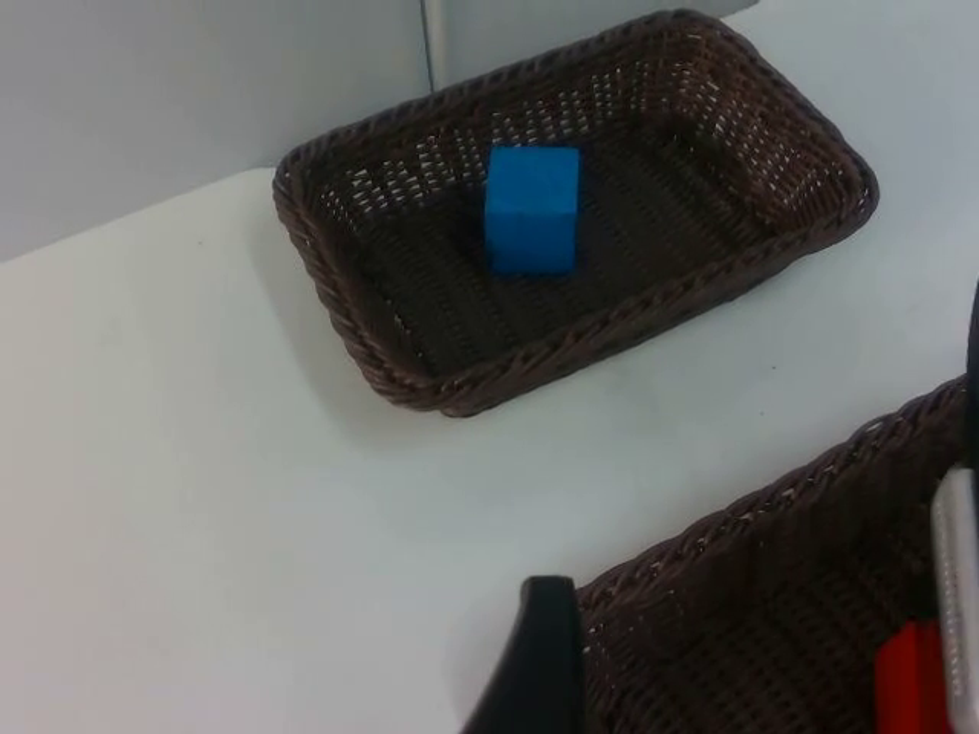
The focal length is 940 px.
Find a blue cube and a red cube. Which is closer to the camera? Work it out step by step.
Blue cube: pixel (533, 207), depth: about 49.4 cm
Red cube: pixel (912, 682), depth: about 37.3 cm
Compare the depths: 37.3 < 49.4
Answer: red cube
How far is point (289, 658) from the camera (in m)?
0.444
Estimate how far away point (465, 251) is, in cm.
54.9
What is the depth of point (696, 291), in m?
0.463
